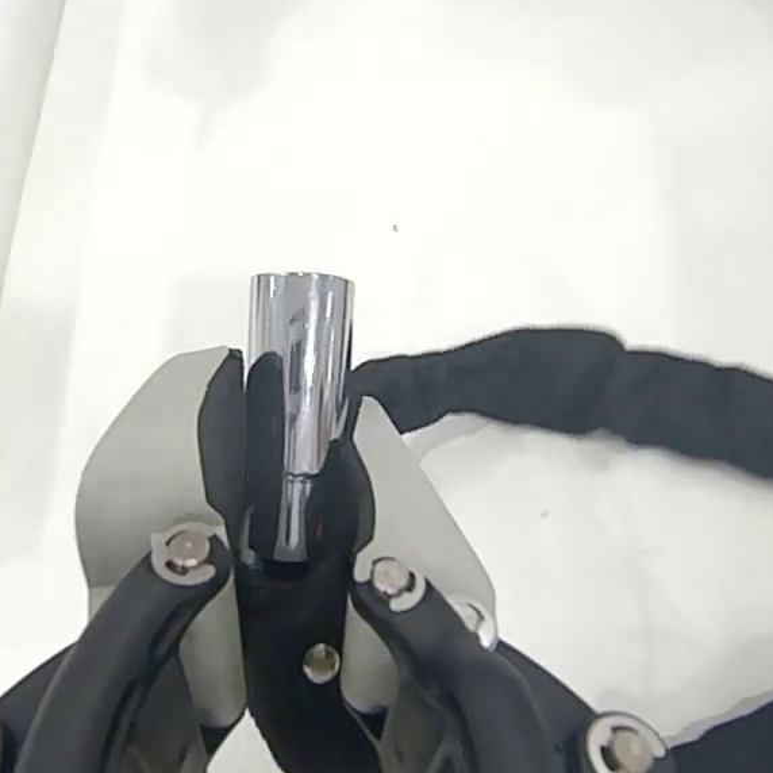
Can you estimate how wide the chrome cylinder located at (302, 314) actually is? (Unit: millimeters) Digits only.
17
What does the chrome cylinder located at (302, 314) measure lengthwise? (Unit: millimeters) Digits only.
50
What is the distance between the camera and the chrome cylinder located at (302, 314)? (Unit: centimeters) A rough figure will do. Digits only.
11
